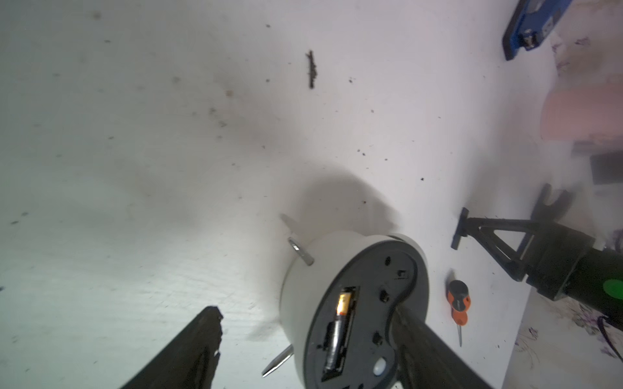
tool-frame up/down offset to the battery at (340, 325):
4 cm down
the battery at (340, 325) left/right of gripper:
right
